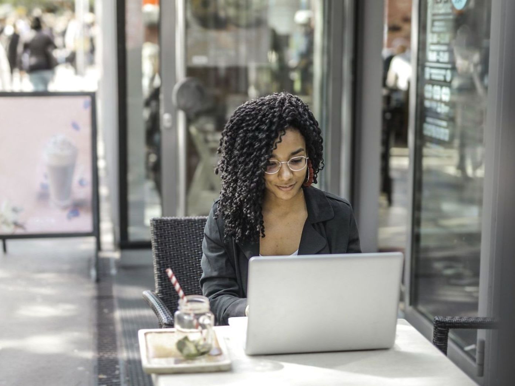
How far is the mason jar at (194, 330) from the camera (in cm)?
198.1
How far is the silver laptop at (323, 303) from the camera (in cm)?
196.0
